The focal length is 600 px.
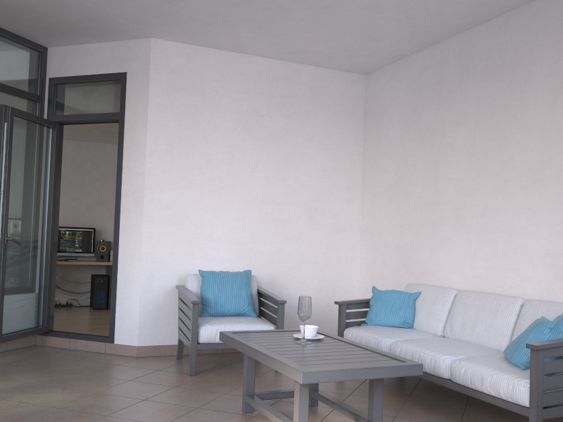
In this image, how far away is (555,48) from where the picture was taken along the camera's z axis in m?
4.12

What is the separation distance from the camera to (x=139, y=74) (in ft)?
18.1

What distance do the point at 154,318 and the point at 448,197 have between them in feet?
9.24

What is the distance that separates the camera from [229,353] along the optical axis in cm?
569

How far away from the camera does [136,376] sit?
15.2ft

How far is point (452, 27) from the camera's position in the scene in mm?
4907

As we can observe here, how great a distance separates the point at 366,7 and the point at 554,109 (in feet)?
5.17

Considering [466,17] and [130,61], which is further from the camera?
[130,61]

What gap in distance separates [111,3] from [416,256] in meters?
3.35

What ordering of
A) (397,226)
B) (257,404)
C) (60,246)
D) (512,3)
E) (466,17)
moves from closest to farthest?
(257,404)
(512,3)
(466,17)
(397,226)
(60,246)

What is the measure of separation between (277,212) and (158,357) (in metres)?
1.78

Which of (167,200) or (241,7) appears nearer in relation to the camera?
(241,7)

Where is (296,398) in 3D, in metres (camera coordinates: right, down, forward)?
(0.08, 0.97, 3.08)

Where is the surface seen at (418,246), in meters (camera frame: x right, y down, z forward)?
(1.25, 0.32, 5.40)

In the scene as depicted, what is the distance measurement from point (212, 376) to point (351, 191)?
2.54 metres

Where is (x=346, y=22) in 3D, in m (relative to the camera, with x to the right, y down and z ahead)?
(0.53, -1.55, 4.90)

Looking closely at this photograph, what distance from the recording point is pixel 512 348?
352cm

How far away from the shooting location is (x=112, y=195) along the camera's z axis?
10.0 metres

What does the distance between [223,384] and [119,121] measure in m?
2.61

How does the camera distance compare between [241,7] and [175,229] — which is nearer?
[241,7]

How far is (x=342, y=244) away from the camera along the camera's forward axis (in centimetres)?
623

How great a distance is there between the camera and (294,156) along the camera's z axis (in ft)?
19.8

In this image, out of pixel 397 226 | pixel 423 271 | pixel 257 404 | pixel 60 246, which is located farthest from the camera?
pixel 60 246
